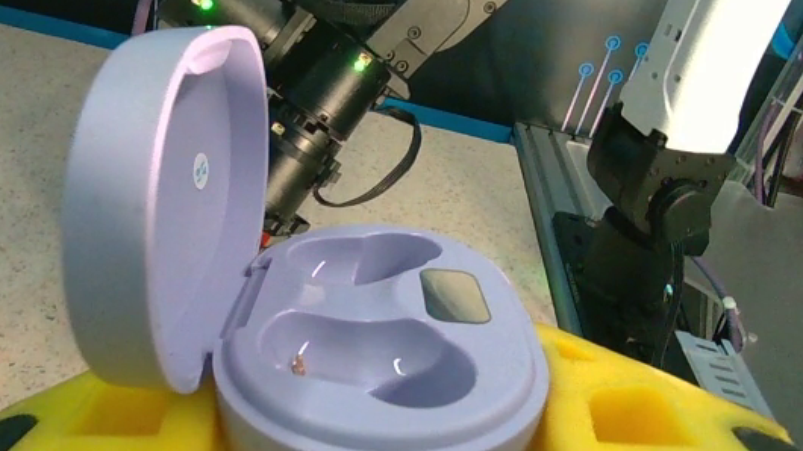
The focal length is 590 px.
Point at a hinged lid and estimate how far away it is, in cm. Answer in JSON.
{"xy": [146, 247], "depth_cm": 4.9}
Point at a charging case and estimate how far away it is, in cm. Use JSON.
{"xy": [374, 356], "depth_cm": 7.0}
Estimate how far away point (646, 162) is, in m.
0.381
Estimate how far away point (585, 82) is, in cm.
72.3
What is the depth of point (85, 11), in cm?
75.8
